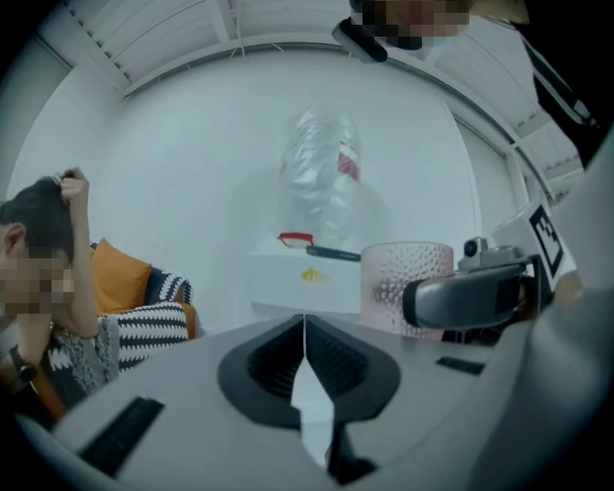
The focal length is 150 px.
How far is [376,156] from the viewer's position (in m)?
0.656

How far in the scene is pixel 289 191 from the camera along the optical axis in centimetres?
35.0

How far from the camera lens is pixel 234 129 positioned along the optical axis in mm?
671

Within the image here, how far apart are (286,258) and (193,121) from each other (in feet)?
3.941

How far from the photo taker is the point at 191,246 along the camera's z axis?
594 mm

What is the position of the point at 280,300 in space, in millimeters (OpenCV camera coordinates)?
(-52, 110, 288)

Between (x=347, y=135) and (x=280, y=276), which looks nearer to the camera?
(x=280, y=276)

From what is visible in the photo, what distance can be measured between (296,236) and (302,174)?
0.498 ft

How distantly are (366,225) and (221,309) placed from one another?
73.0 centimetres

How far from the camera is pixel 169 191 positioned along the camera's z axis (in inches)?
24.62

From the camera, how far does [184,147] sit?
65.8 centimetres

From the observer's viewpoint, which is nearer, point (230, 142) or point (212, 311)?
point (212, 311)

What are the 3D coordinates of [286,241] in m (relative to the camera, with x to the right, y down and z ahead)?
(-0.050, -0.011, 0.365)

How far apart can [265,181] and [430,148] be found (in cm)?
102.4

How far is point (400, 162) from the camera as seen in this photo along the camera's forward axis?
25.97 inches

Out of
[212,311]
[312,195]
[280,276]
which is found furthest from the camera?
[212,311]

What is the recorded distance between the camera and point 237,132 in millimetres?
668
